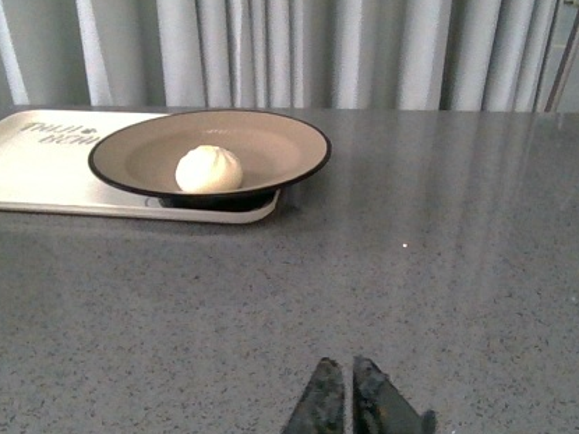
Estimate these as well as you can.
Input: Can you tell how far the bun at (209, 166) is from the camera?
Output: Measured from the camera, the bun at (209, 166) is 46.6 centimeters away.
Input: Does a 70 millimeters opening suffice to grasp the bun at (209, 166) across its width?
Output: Yes.
